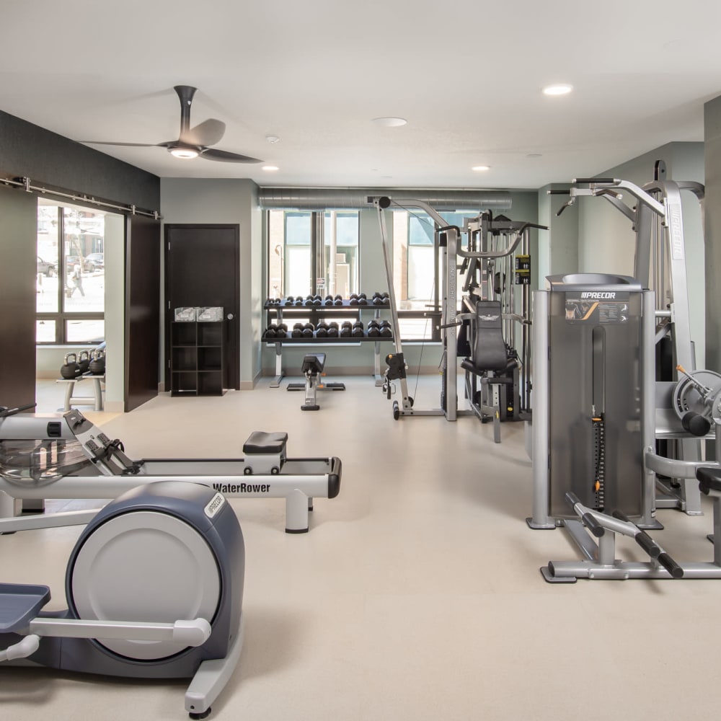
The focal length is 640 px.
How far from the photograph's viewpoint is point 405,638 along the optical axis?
222 cm

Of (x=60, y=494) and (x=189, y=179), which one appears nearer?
(x=60, y=494)

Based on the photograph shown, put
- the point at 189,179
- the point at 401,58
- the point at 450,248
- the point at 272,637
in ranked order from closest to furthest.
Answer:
the point at 272,637, the point at 401,58, the point at 450,248, the point at 189,179

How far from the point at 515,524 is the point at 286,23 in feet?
9.13

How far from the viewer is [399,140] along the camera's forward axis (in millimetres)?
5688

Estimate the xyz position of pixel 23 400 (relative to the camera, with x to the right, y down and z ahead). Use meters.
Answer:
(-2.53, 0.30, 4.79)

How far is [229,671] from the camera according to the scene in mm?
1921

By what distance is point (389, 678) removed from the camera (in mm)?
1980

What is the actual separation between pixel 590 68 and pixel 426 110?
132 centimetres

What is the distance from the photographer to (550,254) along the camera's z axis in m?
7.94

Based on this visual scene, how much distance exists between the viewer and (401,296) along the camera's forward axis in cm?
971

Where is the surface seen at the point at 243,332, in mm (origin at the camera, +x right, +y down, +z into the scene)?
(-1429, -339, 7789)

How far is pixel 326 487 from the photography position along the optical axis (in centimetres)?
326

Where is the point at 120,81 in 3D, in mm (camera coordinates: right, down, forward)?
(-1501, -1745, 3986)

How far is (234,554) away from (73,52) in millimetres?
3016

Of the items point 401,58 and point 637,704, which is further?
point 401,58

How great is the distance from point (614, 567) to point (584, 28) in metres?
2.55

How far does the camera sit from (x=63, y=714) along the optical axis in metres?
1.81

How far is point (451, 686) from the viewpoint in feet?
6.37

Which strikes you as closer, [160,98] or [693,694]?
[693,694]

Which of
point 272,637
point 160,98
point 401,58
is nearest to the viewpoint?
point 272,637

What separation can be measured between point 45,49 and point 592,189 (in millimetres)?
3091

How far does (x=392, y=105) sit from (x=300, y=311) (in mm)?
4773
